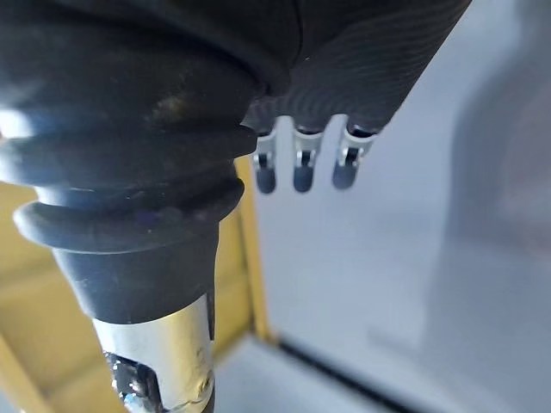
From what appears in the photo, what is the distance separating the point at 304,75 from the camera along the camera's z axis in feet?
0.25

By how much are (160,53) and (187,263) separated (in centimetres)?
4.9

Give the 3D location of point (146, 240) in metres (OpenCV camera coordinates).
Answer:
(-0.028, 0.005, 0.061)

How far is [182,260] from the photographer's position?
71 mm

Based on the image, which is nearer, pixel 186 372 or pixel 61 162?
pixel 61 162

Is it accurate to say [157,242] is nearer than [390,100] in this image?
Yes

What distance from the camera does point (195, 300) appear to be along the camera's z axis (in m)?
0.08

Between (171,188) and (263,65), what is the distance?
3.5 cm

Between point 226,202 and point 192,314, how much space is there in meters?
0.04

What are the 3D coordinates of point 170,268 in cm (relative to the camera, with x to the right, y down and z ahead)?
(-2.7, 1.4, 7.0)

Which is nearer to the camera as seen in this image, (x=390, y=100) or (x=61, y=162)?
(x=61, y=162)

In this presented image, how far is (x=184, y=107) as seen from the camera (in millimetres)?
56

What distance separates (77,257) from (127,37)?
0.160ft

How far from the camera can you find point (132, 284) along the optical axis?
0.221ft

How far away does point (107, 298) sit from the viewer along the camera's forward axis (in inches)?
2.63

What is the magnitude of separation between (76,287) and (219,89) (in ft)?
0.20

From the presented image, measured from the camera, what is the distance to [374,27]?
0.189 ft

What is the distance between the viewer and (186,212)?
0.06m

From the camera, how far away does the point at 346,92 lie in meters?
0.08

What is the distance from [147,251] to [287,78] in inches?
2.20

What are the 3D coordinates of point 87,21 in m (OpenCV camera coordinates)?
(-0.029, -0.031, 0.042)
